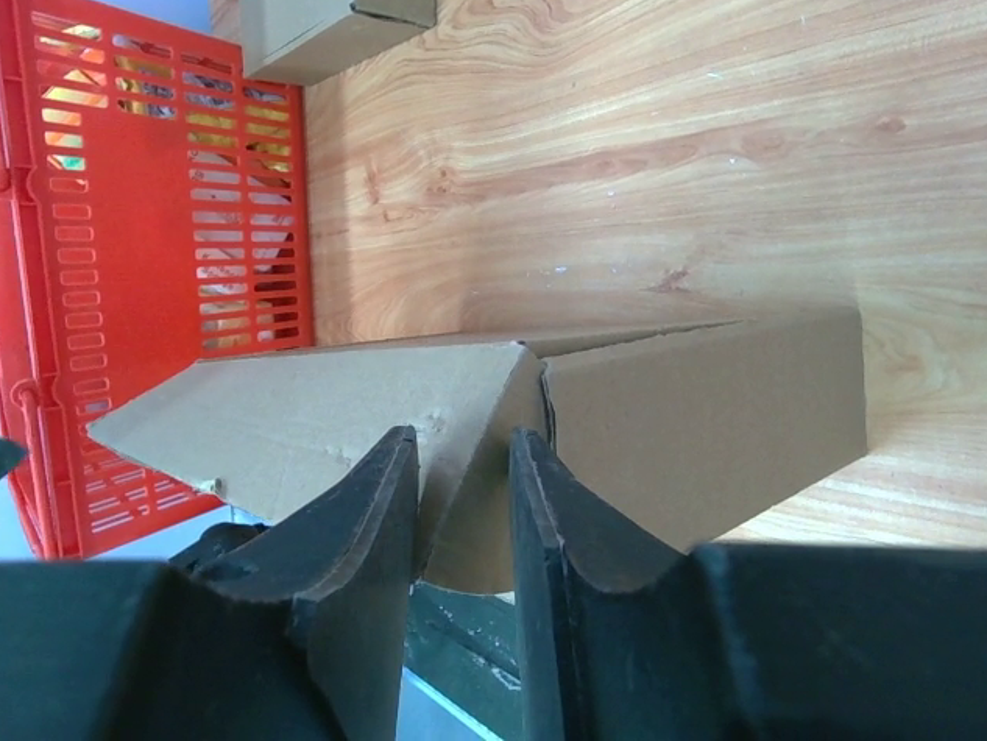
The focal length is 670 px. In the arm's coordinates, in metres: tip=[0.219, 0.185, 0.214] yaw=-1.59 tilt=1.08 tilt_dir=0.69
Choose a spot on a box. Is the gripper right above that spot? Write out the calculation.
Box: pixel (700, 414)
Spot straight below the gripper: (442, 442)
Error right in the image ~ 0.014 m
Error up in the image ~ -0.003 m
Image right, in the arm's axes = (cos(yaw), sin(yaw)) = (cos(-1.59), sin(-1.59)) = (-0.019, -1.000)
Image up, in the arm's axes = (-sin(yaw), cos(yaw)) = (1.000, -0.019)
Move = error right * image right + error up * image up = 0.014 * (-0.019, -1.000) + (-0.003) * (1.000, -0.019) = (-0.003, -0.014) m
Target = tip + move = (0.219, 0.185) + (-0.003, -0.014) = (0.216, 0.171) m
Distance to move = sqrt((-0.003)**2 + (-0.014)**2) = 0.014 m
Lined up (within 0.02 m)? 0.014 < 0.02, so yes
